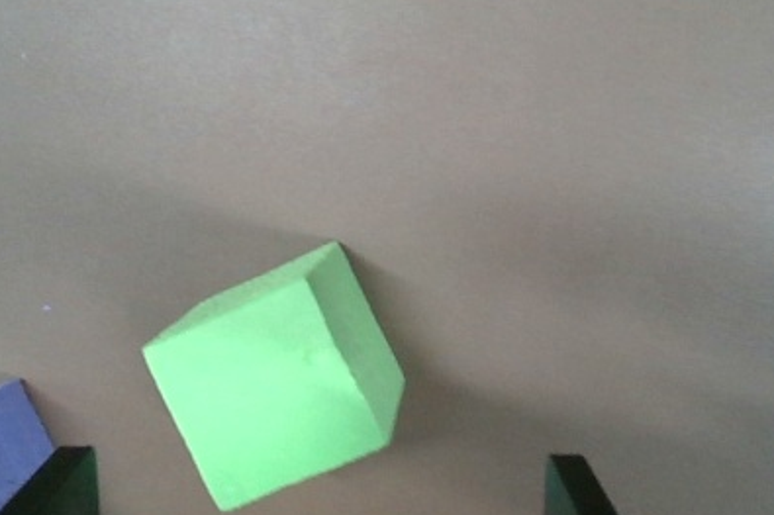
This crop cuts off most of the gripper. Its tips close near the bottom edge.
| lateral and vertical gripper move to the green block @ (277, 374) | 1.9 cm left, 0.3 cm up |
